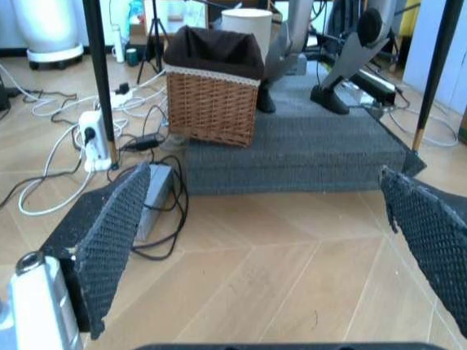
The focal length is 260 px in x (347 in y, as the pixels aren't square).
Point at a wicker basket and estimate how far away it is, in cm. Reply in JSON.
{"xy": [211, 103], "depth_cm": 86.5}
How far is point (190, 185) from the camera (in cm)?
90.9
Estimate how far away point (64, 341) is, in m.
0.06
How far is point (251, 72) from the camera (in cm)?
83.0
